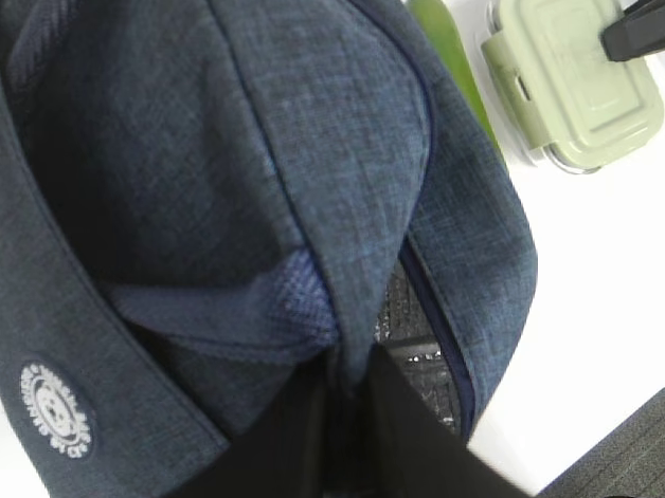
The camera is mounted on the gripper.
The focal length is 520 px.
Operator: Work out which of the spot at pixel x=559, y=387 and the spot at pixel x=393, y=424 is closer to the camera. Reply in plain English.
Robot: The spot at pixel x=393, y=424 is nearer.
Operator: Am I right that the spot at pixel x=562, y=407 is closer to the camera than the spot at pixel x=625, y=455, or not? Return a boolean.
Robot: true
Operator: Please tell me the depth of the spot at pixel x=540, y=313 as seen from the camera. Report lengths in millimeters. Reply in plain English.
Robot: The spot at pixel x=540, y=313 sits about 350 mm away.
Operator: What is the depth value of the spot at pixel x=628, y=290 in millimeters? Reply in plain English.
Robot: Somewhere near 376 mm.
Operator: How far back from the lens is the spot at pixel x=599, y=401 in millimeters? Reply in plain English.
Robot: About 349 mm.
